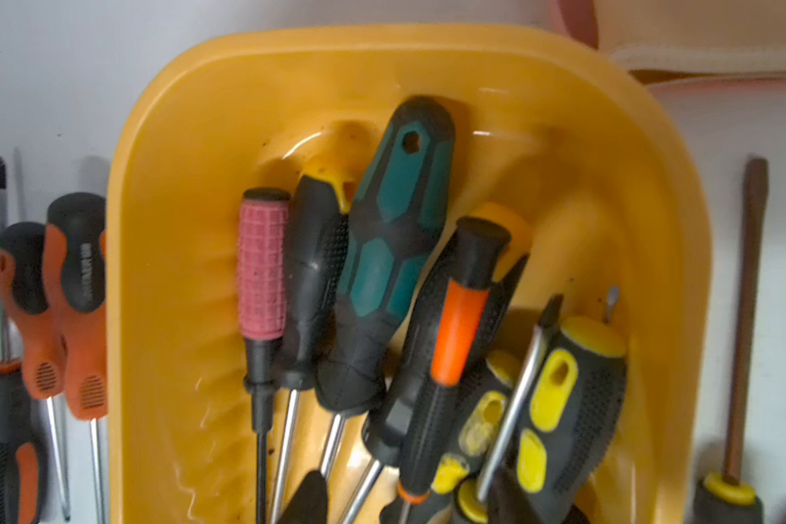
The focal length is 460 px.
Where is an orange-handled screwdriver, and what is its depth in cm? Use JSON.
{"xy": [484, 238], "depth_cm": 13.1}
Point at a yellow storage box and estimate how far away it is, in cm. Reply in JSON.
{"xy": [228, 87], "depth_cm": 14.2}
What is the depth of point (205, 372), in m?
0.174
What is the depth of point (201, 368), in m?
0.172
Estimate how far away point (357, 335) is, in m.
0.160
